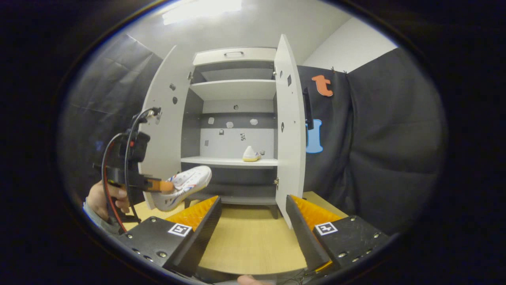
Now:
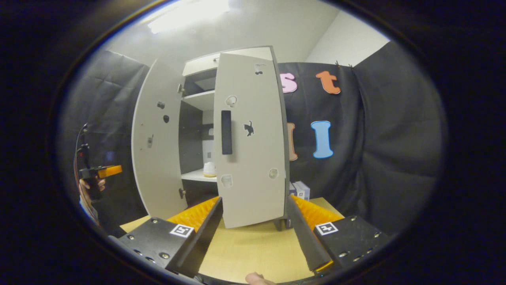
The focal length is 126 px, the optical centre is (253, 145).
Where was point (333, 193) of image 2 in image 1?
[323, 188]
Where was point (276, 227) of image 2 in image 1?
[272, 215]
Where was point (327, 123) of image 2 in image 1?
[318, 122]
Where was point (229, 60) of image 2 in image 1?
[241, 55]
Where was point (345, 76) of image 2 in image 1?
[338, 81]
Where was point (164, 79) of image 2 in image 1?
[178, 64]
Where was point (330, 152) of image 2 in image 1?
[320, 148]
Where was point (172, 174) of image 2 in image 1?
[172, 156]
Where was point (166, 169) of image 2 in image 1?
[168, 149]
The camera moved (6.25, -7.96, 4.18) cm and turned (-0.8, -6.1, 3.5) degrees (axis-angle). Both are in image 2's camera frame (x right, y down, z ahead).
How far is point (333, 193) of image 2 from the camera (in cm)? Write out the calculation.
Same point in image 1: (323, 188)
Lens distortion: too large to triangulate
Depth ≈ 83.4 cm
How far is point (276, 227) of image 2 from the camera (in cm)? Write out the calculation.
Same point in image 1: (272, 215)
Lens distortion: too large to triangulate
Depth ≈ 52.1 cm
